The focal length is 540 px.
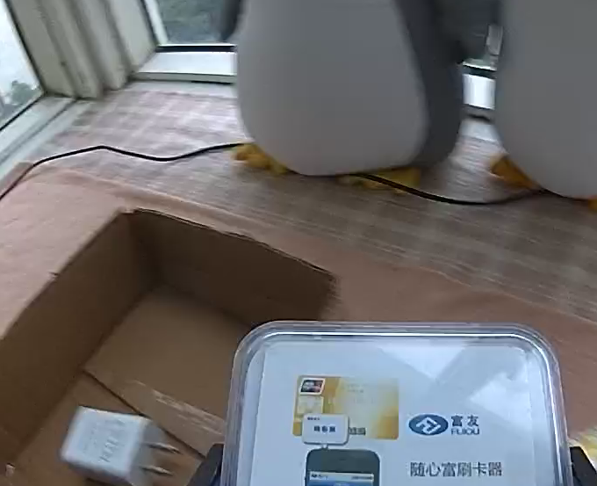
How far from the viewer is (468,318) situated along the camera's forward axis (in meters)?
0.287

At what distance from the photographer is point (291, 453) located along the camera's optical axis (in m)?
0.099

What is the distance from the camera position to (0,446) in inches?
10.85

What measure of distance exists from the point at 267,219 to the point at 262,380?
11.22 inches

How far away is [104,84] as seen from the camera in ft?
2.128

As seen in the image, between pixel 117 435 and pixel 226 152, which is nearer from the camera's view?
pixel 117 435

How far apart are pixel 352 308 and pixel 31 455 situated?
21.7 cm

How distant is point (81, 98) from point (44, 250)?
11.67 inches

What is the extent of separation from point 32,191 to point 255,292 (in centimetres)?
35.2

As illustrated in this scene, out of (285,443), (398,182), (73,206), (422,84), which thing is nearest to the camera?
(285,443)

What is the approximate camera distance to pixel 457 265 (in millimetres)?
320

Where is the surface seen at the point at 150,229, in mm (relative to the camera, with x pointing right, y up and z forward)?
(-91, 9, 325)

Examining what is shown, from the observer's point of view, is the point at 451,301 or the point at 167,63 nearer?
the point at 451,301

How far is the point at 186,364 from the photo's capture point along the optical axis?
0.303 metres

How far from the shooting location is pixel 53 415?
0.302 meters

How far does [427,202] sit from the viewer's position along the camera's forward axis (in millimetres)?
368

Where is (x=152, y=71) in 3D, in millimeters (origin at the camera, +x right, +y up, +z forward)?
(-183, 210, 625)

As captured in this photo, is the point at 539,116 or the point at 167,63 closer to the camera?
the point at 539,116

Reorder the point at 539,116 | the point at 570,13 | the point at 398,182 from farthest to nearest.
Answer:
the point at 398,182 > the point at 539,116 > the point at 570,13

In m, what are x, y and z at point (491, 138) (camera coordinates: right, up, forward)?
(0.151, 0.087, 0.410)

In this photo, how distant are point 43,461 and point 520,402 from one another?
0.284 metres

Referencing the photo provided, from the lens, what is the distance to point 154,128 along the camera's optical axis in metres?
0.541

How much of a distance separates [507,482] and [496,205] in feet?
0.952
